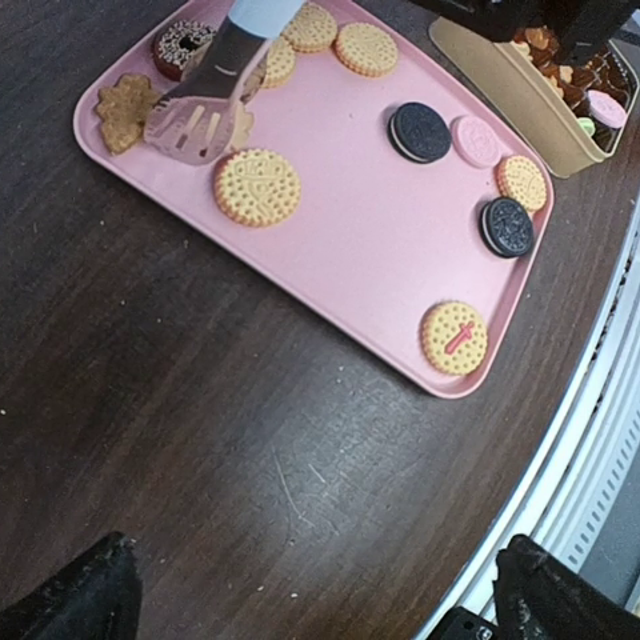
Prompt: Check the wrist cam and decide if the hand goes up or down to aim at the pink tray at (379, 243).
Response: Up

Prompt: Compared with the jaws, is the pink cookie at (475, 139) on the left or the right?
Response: Right

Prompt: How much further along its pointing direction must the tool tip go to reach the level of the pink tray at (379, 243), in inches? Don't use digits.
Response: Eight inches

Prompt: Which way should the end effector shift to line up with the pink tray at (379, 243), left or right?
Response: Right

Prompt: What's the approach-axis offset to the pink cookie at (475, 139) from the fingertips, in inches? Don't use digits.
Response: Eleven inches

